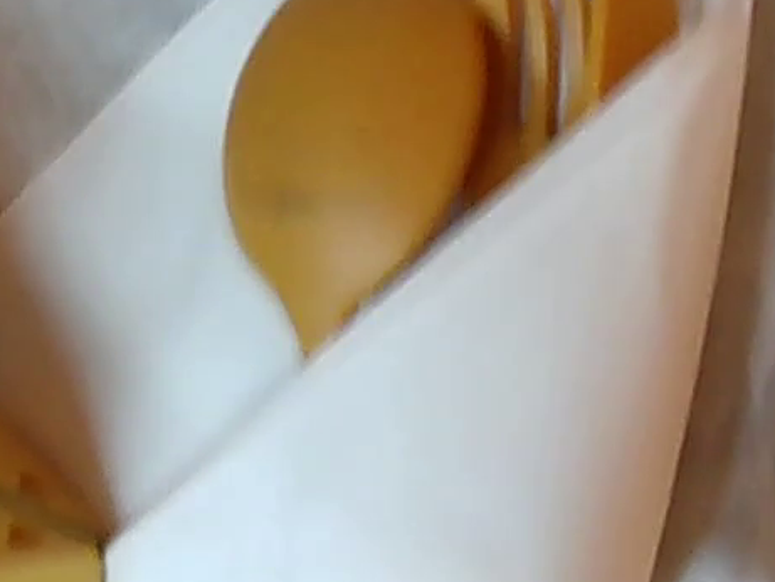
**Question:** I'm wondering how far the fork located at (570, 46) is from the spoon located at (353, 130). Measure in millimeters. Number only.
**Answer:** 26

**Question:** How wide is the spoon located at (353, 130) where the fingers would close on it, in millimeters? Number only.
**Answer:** 39

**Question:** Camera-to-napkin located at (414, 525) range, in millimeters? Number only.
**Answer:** 127

